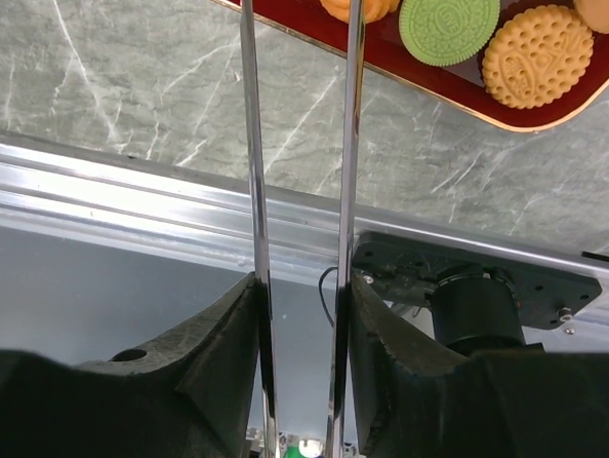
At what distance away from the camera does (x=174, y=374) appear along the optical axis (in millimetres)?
62

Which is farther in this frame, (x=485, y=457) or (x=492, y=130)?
(x=492, y=130)

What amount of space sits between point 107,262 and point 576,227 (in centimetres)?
37.8

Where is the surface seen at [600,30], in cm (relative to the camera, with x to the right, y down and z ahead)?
(12.9, -8.6, 17.0)

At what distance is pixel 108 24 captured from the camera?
0.696 ft

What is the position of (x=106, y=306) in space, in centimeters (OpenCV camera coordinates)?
(-20.2, 7.9, 41.5)

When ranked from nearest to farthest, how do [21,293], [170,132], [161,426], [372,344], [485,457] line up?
[485,457], [161,426], [372,344], [170,132], [21,293]

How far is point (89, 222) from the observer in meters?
0.324

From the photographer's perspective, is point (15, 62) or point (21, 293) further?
point (21, 293)

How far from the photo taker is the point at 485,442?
3.2cm

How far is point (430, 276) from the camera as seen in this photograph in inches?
12.55

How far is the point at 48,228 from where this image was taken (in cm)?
33.6

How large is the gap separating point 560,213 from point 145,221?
30.4cm

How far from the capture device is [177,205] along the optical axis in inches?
11.86

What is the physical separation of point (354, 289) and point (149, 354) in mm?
65

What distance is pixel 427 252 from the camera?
11.88 inches

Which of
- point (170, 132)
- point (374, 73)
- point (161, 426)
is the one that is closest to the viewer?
point (161, 426)

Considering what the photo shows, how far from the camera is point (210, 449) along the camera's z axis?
7.9 centimetres

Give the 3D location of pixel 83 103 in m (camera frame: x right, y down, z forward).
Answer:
(-0.134, -0.076, 0.248)

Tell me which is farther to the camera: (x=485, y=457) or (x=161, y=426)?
(x=161, y=426)

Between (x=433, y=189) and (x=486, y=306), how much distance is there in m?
0.092

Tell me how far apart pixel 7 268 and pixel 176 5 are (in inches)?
12.49

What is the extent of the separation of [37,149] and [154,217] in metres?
0.087
